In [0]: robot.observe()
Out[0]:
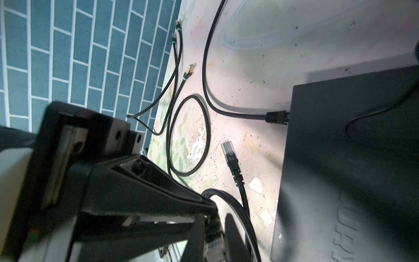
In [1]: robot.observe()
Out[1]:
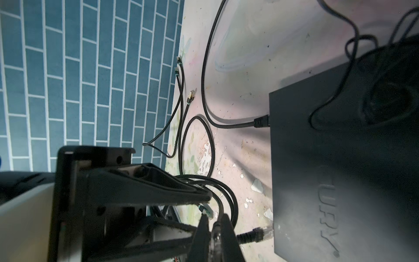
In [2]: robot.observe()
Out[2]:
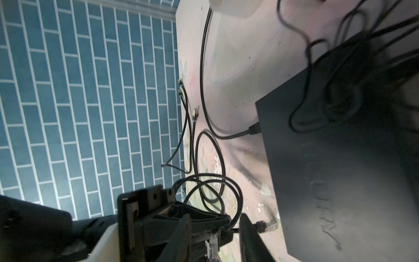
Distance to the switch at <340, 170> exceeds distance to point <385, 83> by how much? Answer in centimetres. 2.3
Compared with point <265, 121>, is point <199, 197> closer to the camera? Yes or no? no
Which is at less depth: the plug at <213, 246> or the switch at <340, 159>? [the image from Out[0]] plug
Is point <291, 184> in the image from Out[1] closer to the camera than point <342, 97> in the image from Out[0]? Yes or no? no
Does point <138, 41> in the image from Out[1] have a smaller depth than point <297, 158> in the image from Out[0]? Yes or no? no
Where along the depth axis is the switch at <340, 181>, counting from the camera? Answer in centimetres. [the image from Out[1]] 10.8
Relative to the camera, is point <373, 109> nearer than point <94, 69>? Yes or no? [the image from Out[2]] yes
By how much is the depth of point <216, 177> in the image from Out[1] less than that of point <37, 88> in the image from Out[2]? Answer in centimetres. 18.1
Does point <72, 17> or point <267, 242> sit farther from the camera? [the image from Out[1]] point <72, 17>
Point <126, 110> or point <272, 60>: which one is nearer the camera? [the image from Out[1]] point <272, 60>
